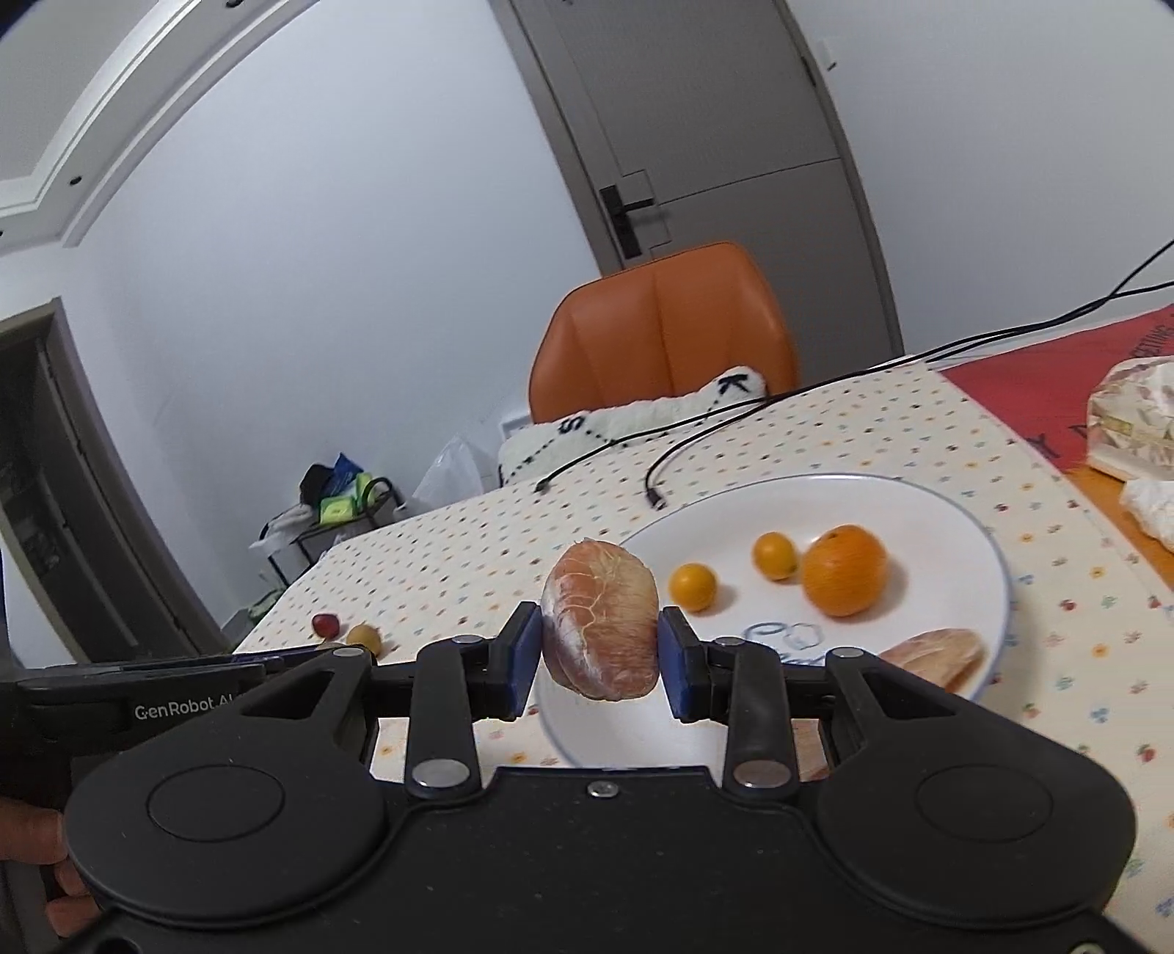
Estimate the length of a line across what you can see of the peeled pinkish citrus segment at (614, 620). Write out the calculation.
True size ~ 2.8 cm
Edges: (543, 620), (657, 620)
Apparent size = 657 - 543 = 114 px
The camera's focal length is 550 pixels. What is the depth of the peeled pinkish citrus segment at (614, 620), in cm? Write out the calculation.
Distance = focal length * true size / apparent size = 550 * 2.8 / 114 = 13.5 cm
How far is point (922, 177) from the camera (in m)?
0.997
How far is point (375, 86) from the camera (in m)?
1.363
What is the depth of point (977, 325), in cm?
102.7
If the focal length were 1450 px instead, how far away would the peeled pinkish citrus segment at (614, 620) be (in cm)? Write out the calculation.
Distance = focal length * true size / apparent size = 1450 * 2.8 / 114 = 35.6 cm
